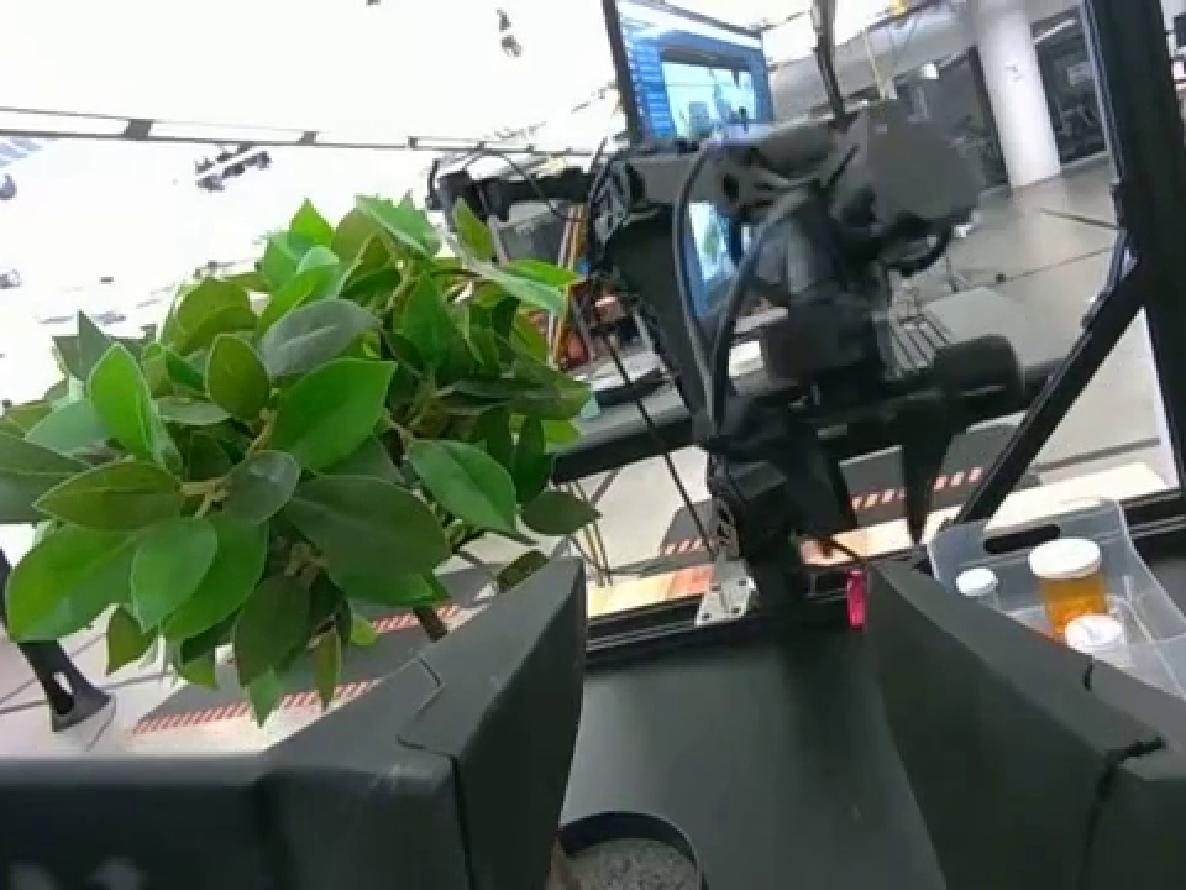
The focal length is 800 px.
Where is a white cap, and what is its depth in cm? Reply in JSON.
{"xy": [1063, 559], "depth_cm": 55.3}
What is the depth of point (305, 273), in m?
0.256
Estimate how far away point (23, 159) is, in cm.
331.0
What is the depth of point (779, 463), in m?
0.498
